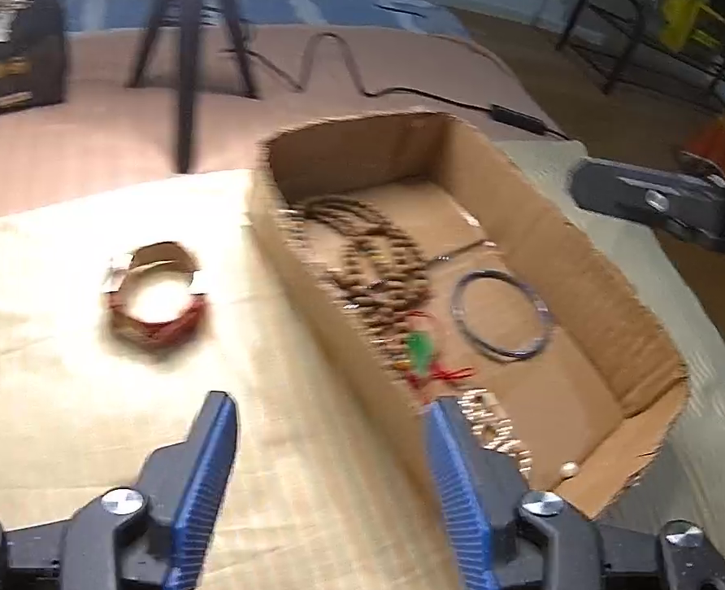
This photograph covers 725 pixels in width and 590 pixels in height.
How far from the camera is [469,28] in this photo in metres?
1.547

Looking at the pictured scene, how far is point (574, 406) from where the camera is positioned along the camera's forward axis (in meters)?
0.283

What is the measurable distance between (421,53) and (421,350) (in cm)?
42.0

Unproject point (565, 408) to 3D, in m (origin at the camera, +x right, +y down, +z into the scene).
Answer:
(0.123, 0.068, 0.280)

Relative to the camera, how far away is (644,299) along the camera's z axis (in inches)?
14.87

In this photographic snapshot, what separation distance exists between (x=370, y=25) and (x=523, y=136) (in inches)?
10.32

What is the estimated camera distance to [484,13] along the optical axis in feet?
5.684

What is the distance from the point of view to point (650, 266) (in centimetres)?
40.9

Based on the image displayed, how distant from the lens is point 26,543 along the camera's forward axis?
0.195ft

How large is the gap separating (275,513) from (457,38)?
61.8 centimetres

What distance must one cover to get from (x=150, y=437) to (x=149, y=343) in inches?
2.00

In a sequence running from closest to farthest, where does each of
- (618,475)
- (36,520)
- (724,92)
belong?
(36,520) → (618,475) → (724,92)

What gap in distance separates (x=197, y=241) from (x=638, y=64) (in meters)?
2.442

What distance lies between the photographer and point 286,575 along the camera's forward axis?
0.194 meters

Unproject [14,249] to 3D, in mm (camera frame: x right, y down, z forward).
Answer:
(-207, -26, 247)

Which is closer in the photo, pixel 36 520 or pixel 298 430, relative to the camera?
pixel 36 520

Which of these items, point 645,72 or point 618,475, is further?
point 645,72

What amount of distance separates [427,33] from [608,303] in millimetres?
492

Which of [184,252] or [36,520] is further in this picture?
[184,252]

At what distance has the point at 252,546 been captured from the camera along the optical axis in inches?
7.78

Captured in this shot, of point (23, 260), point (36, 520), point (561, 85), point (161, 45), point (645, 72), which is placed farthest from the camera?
point (645, 72)

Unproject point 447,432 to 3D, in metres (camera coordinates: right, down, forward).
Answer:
(0.017, 0.027, 0.094)

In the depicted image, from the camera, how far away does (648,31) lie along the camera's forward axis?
1541 millimetres
